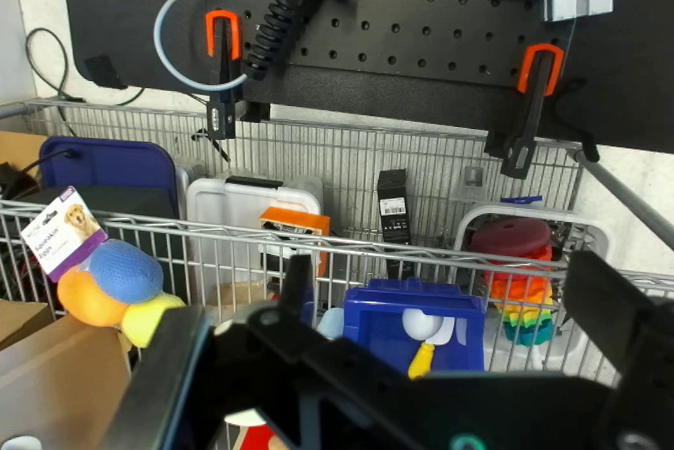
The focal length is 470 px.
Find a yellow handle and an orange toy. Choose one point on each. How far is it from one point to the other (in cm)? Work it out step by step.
Yellow handle: at (421, 362), depth ≈ 53.7 cm
Orange toy: at (90, 305), depth ≈ 53.7 cm
Gap across the image ≈ 38.6 cm
Depth gap = 53.7 - 53.7 = 0.0 cm
Straight-line distance = √(gap across the image² + depth gap²) = √(38.6² + 0.0²) = 38.6 cm
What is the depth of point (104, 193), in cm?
94.2
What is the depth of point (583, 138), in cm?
40.8
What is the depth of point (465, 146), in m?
1.06
